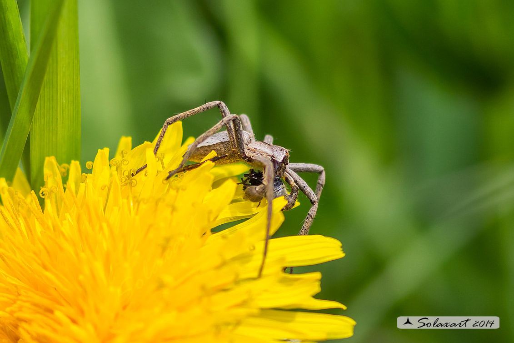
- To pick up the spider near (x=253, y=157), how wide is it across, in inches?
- About 0.7 in.
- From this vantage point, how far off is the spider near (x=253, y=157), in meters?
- About 0.054 m.
